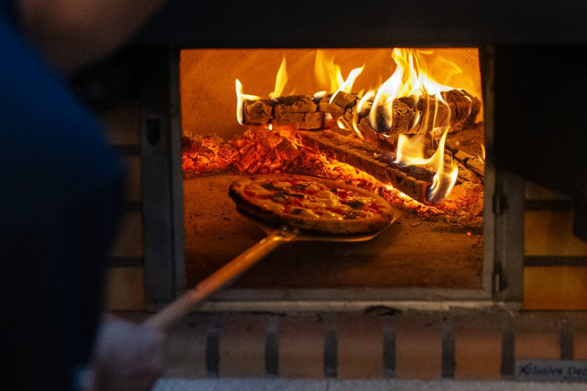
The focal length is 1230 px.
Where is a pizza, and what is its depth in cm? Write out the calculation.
Position in the image: (310, 203)
Edges: (229, 191), (392, 217)
Size in the image = sqrt((392 - 229)**2 + (217 - 191)**2) = 165 px
True size ~ 26.6 cm
Distance from the camera = focal length * true size / size in the image = 1230 * 26.6 / 165 = 198.3 cm
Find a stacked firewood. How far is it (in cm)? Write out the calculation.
Position in the image: (359, 118)
Edges: (241, 113), (479, 110)
Size in the image = sqrt((479 - 241)**2 + (113 - 110)**2) = 238 px
True size ~ 42.3 cm
Distance from the camera = focal length * true size / size in the image = 1230 * 42.3 / 238 = 218.6 cm
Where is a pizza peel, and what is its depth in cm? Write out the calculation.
Position in the image: (248, 262)
Edges: (146, 320), (381, 198)
Size in the image = sqrt((381 - 146)**2 + (320 - 198)**2) = 265 px
True size ~ 34.8 cm
Distance from the camera = focal length * true size / size in the image = 1230 * 34.8 / 265 = 161.5 cm
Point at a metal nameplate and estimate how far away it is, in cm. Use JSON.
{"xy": [562, 370], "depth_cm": 176.5}
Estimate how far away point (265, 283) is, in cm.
187.3
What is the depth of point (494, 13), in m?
1.55
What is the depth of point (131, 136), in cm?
179.5
